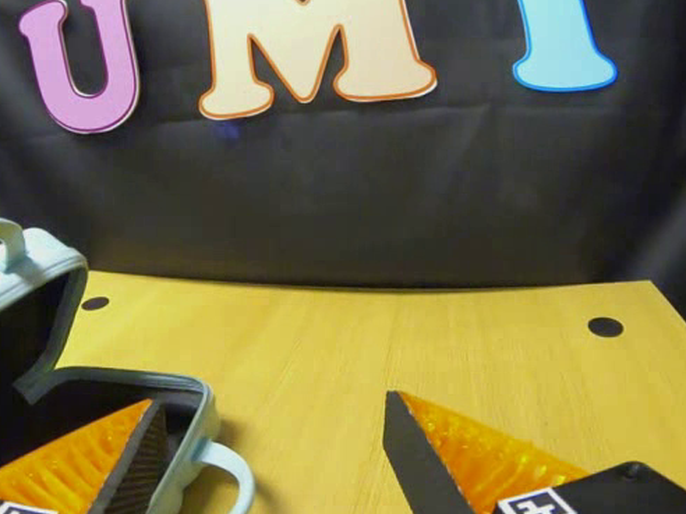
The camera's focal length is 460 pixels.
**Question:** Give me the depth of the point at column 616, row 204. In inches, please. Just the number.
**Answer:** 26.4

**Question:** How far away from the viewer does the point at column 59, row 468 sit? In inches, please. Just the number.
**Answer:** 3.7

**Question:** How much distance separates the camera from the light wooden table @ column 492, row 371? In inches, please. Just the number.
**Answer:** 21.7

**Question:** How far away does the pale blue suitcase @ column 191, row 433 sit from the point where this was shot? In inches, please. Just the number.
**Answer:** 14.4

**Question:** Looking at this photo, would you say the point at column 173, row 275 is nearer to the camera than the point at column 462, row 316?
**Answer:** no

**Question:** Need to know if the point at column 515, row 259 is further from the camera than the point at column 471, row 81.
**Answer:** yes

